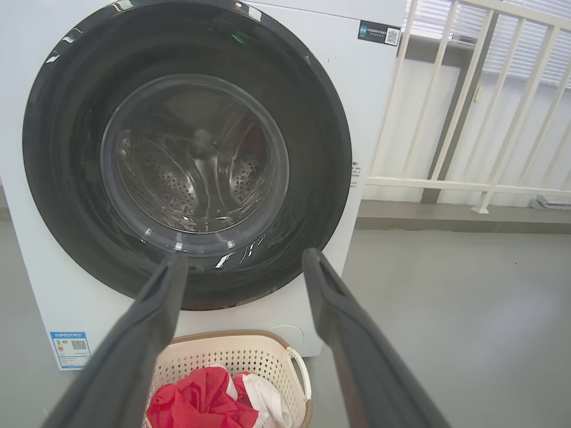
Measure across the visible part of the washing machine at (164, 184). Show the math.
Real size ≈ 57.4 cm
Edge pixels: (3, 184), (362, 184)
Size in the image = 362 − 3 = 359 px
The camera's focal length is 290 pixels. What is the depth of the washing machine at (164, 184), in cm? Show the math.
Depth = focal length × real size ÷ size in the image = 290 × 57.4 ÷ 359 = 46.4 cm
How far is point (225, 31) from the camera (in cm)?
35.1
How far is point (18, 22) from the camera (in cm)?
35.1
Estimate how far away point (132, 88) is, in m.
0.40
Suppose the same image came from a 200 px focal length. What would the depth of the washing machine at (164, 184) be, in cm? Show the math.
Depth = focal length × real size ÷ size in the image = 200 × 57.4 ÷ 359 = 32.0 cm
